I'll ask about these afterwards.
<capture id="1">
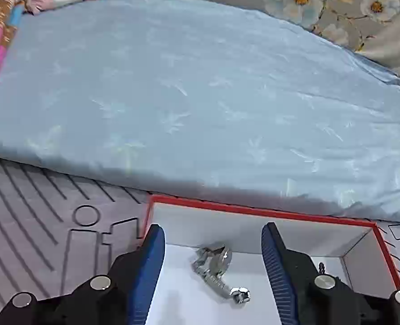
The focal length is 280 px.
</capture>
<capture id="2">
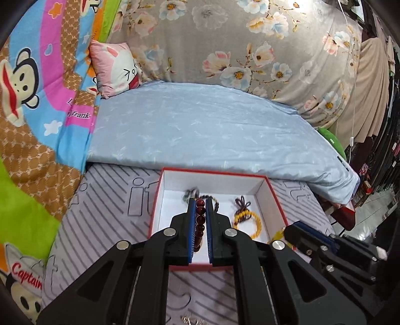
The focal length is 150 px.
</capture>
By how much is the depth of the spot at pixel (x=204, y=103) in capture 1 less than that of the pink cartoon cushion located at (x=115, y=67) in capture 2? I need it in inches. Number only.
9

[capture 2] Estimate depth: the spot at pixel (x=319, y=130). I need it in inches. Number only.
35

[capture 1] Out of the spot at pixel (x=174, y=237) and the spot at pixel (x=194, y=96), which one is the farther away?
spot at pixel (x=194, y=96)

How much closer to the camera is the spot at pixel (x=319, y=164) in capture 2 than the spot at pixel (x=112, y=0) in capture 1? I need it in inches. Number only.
9

